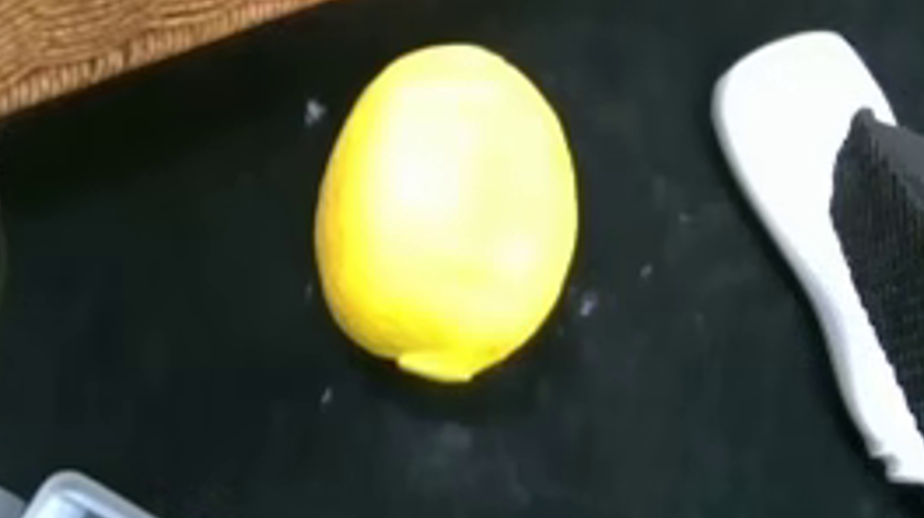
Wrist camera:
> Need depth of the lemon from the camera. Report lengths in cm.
Approx. 24.8cm
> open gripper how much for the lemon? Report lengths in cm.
Approx. 6.0cm
